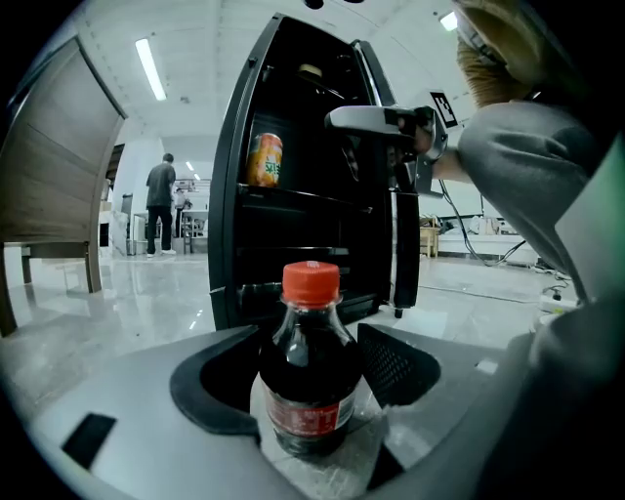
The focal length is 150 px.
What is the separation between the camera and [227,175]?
18.7cm

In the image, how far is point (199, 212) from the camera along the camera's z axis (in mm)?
2239

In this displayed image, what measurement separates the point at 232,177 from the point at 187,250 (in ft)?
10.48

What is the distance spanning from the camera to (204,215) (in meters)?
2.31

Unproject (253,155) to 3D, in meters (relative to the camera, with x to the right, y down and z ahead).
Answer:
(-0.104, -0.169, 0.226)

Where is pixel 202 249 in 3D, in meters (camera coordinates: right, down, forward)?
(-2.141, -0.017, 2.510)

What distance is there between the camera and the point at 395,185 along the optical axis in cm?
18.5

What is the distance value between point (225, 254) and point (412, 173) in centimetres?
28.1

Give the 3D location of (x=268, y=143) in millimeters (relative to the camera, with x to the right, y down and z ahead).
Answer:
(-80, -197, 229)

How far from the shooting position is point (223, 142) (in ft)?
0.58

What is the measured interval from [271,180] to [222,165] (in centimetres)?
8.8

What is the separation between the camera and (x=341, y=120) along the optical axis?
125mm

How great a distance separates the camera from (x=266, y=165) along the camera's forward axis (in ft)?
0.76

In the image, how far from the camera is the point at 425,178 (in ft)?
0.50

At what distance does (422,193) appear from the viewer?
6.35 inches
